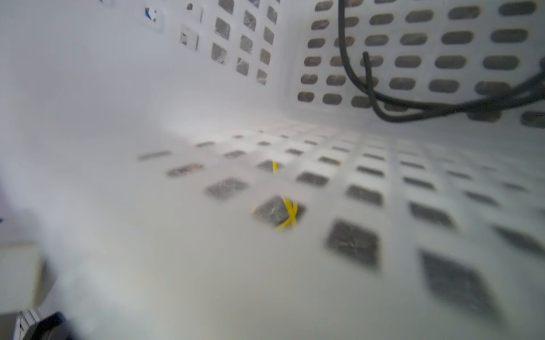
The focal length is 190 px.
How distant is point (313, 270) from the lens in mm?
38

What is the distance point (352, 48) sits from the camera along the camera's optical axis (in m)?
0.111

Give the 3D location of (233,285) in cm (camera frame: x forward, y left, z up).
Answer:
(4.7, 1.0, -2.8)

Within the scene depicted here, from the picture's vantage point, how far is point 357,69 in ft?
0.359

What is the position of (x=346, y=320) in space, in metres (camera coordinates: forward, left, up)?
(0.031, -0.011, -0.024)

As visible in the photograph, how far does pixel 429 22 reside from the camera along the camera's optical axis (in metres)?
0.092

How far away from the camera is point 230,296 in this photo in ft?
0.140

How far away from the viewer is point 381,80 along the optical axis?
0.104 m

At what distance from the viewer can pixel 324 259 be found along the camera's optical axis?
4.1 centimetres

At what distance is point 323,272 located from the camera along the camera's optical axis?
1.50 inches

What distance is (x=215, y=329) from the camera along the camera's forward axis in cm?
3.9

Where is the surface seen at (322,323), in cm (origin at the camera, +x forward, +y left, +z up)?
(3.0, -0.7, -2.4)
